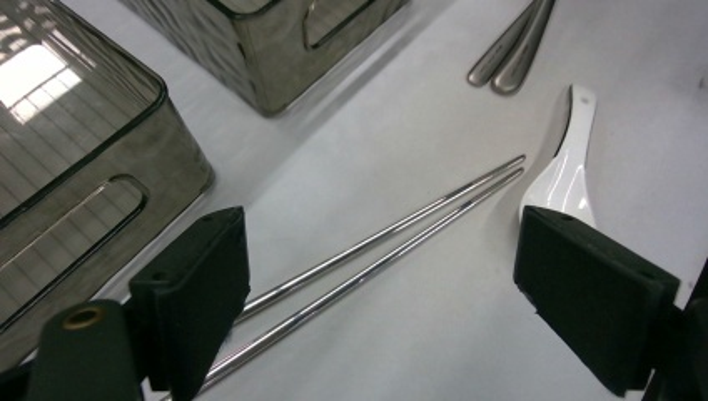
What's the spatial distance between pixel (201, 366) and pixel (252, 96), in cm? 16.8
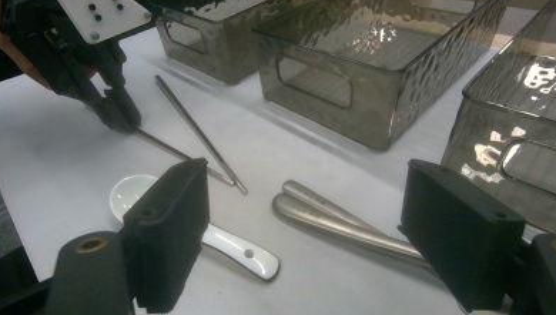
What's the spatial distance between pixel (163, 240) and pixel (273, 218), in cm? 16.2
